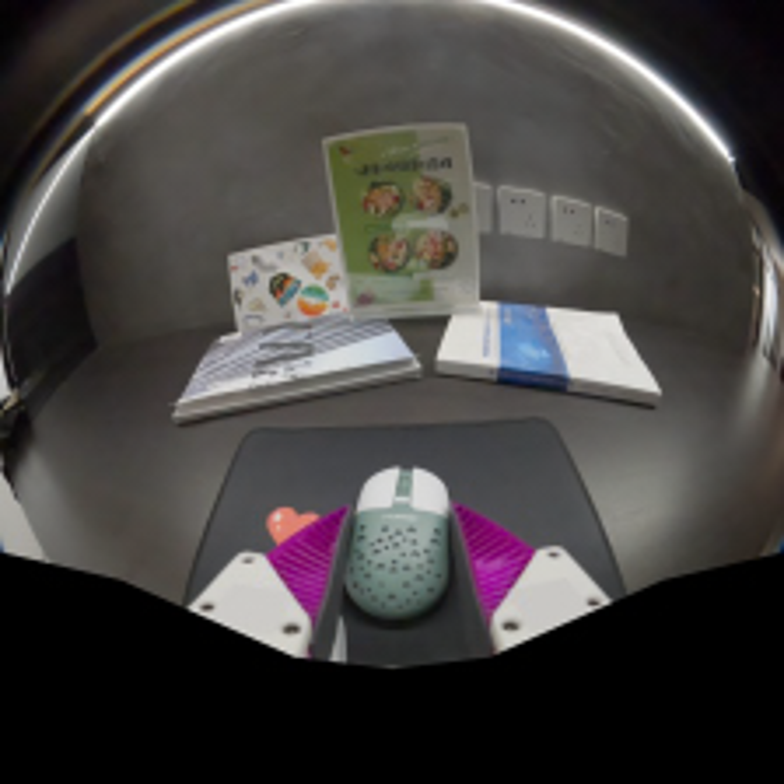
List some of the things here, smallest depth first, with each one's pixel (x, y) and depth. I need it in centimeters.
black mouse pad: [519, 474], 22.1 cm
white and blue book: [498, 341], 37.1 cm
gray and white book: [292, 362], 37.8 cm
green menu sign: [404, 204], 38.4 cm
white wall socket: [610, 229], 41.3 cm
white wall socket: [572, 218], 42.0 cm
white wall socket: [484, 197], 42.4 cm
white wall socket: [523, 211], 42.9 cm
white card with colorful stickers: [302, 278], 49.4 cm

